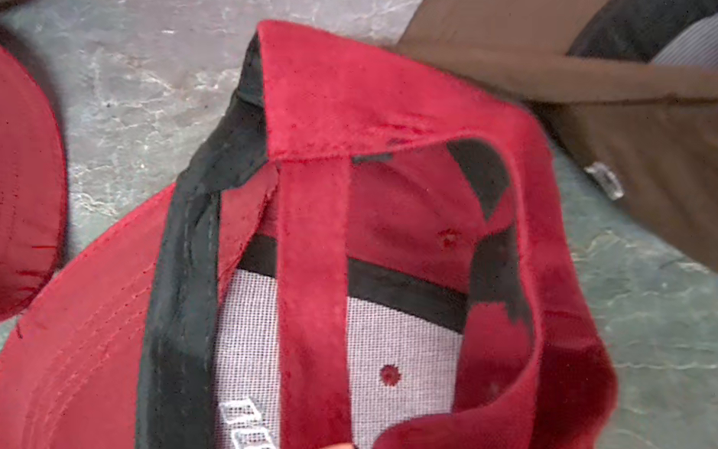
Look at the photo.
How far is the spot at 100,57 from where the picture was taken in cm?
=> Roughly 26.3 cm.
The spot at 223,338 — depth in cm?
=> Roughly 19.7 cm.
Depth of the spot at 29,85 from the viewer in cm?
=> Roughly 23.6 cm.
